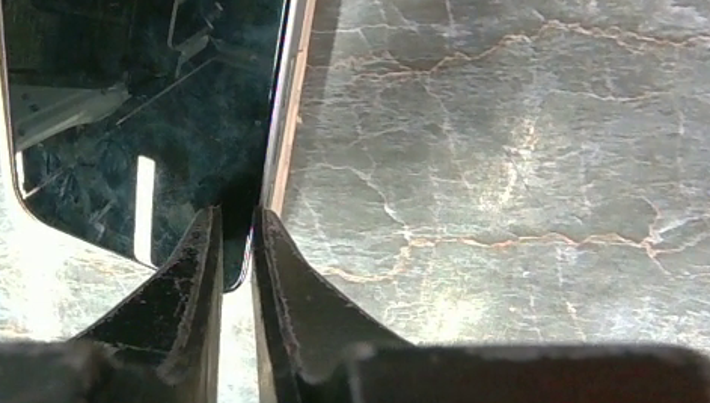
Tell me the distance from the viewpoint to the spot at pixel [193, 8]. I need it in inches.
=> 5.2 inches
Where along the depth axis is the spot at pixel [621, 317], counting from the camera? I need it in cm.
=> 16.9 centimetres
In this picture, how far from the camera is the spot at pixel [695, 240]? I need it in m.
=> 0.155 metres
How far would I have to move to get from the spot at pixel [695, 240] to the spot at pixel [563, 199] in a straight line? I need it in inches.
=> 1.1 inches
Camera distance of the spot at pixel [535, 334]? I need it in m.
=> 0.176 metres
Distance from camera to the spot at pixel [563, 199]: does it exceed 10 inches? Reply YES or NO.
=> NO
